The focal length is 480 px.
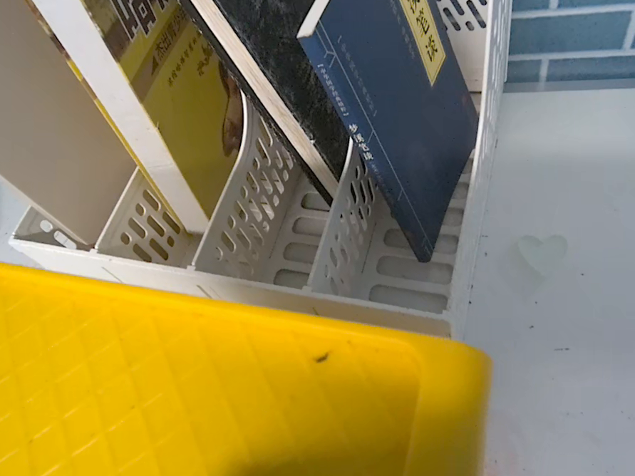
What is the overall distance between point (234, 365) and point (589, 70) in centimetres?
43.3

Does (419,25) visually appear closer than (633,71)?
Yes

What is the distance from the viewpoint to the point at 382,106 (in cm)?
28.7

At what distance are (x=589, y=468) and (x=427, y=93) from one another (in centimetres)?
24.3

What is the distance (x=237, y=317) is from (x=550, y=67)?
0.41 meters

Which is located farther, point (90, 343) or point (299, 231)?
point (299, 231)

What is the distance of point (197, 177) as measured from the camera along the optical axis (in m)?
0.34

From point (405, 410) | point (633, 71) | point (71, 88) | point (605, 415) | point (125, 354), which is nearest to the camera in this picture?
point (405, 410)

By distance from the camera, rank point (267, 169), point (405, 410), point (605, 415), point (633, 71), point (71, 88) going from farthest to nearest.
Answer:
point (633, 71) > point (267, 169) > point (71, 88) > point (605, 415) > point (405, 410)

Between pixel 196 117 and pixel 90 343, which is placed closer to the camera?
pixel 90 343

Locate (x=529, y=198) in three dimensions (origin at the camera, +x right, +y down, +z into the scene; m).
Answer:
(0.170, -0.028, 0.377)

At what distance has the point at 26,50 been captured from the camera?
0.29 metres

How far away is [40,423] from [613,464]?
29.9 centimetres

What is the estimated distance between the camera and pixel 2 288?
5.75 inches

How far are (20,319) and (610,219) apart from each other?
14.63 inches

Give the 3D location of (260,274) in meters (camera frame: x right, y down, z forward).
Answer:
(-0.045, 0.029, 0.395)

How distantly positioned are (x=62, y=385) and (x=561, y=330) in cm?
30.4

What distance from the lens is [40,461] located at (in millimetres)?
114

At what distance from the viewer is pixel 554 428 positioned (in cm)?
28.9

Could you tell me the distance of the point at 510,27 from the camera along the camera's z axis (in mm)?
412

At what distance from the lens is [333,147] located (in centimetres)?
34.7

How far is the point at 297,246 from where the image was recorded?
406 mm

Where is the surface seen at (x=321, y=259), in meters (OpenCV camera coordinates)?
(0.004, 0.014, 0.306)
